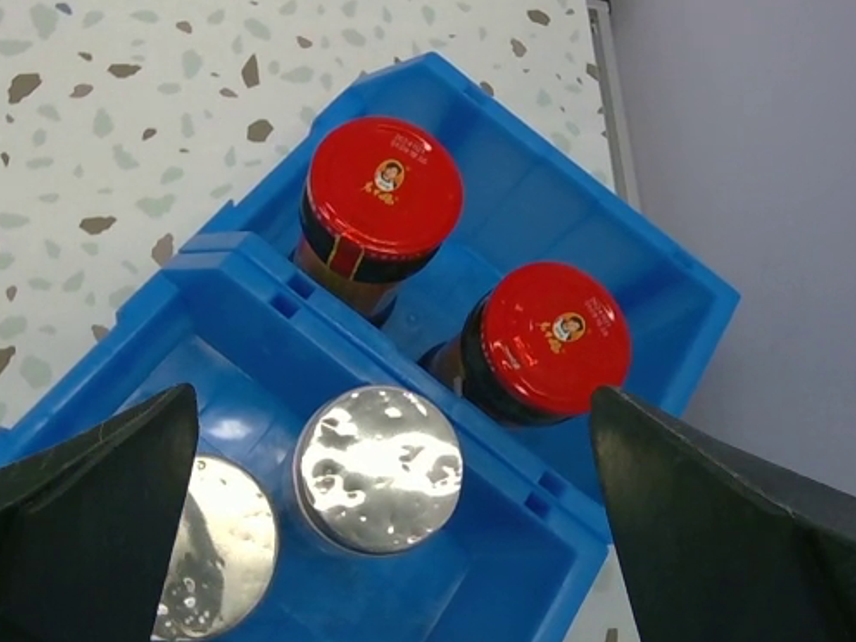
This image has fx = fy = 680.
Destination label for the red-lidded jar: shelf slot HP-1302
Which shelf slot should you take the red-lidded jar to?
Shelf slot HP-1302.
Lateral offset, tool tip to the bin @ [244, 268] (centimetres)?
Left 6.3 centimeters
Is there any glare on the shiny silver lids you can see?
Yes, the silver lids show bright reflections of light.
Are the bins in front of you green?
No, they're blue.
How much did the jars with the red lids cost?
I can't tell from the photo how much they cost.
